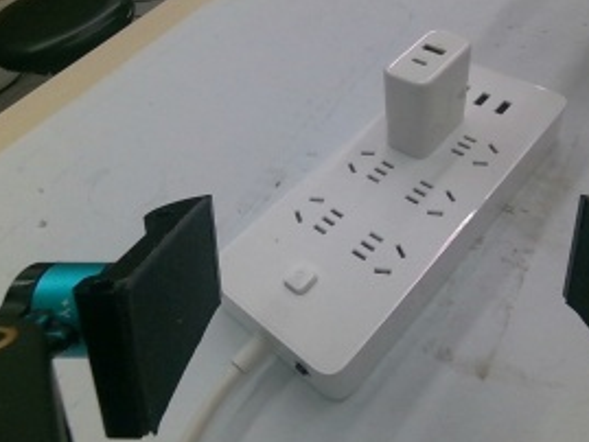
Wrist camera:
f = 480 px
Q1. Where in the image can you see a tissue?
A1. This image doesn't seem to have a tissue in it.

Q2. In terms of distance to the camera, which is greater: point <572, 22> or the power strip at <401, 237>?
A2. Point <572, 22>

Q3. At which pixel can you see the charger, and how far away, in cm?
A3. <425, 92>, 22 cm

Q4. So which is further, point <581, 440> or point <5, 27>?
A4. Point <5, 27>

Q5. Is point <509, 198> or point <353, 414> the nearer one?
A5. Point <353, 414>

